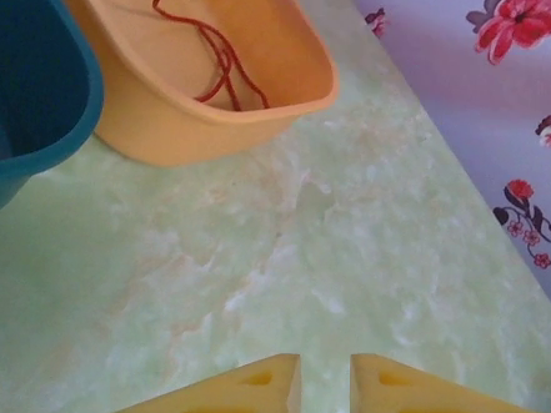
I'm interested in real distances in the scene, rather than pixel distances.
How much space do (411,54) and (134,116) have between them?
0.50 meters

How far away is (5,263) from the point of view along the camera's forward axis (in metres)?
0.20

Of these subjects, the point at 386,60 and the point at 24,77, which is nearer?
the point at 24,77

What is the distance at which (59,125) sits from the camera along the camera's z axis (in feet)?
0.63

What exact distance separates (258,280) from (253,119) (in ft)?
0.31

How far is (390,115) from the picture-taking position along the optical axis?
498 mm

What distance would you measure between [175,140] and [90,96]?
6.3 centimetres

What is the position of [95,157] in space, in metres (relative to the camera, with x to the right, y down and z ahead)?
(-0.089, -0.025, 0.253)

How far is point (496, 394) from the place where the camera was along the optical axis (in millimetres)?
369

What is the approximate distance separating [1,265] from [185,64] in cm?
17.8

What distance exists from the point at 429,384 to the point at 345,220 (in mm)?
286

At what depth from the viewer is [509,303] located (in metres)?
0.46

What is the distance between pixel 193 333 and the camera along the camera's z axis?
23.8 centimetres

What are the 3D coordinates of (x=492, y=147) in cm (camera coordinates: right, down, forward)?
(27.4, -7.4, 59.4)

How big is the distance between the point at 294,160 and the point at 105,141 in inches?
5.57

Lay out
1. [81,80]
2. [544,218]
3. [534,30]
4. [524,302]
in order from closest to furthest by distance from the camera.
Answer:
[81,80] → [524,302] → [534,30] → [544,218]

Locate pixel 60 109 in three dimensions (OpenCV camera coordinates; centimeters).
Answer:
(-8.2, -3.8, 19.6)

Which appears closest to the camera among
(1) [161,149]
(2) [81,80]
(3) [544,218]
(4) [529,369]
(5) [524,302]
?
(2) [81,80]

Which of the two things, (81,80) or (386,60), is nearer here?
(81,80)

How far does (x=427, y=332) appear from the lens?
1.164 ft

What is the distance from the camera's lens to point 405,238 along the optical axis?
0.40 metres

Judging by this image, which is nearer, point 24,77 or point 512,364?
point 24,77

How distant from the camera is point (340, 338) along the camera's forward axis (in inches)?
11.68
